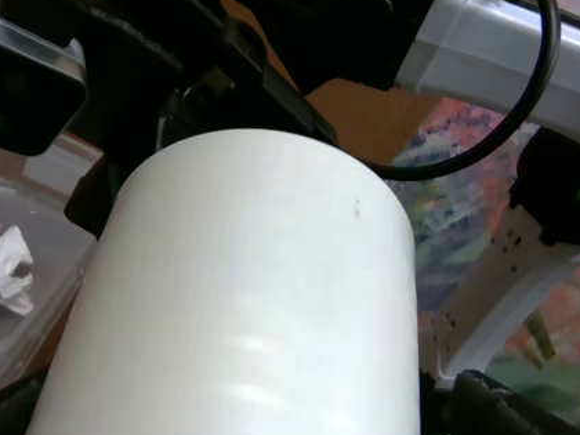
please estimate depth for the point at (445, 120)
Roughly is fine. 93 centimeters, roughly.
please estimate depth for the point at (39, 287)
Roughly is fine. 49 centimeters, roughly.
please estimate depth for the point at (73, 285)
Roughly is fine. 51 centimeters, roughly.
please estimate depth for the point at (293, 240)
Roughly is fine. 8 centimeters, roughly.
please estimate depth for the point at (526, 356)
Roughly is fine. 145 centimeters, roughly.
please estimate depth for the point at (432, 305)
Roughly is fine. 116 centimeters, roughly.
